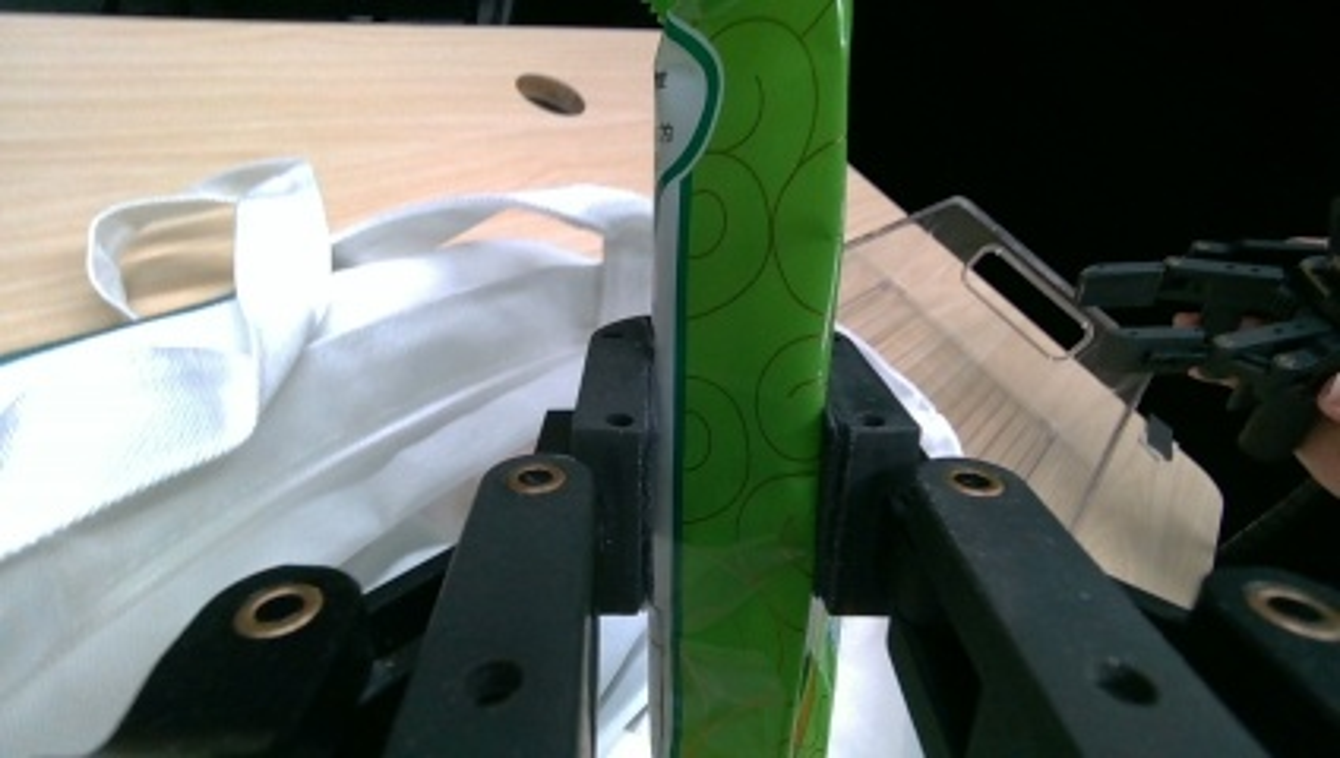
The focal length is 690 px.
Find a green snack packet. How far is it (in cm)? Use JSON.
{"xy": [750, 58], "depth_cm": 7.8}
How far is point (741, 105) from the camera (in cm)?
7.9
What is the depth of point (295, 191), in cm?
21.8
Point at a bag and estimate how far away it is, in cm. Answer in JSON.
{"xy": [402, 323], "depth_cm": 18.4}
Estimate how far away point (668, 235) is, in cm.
8.5
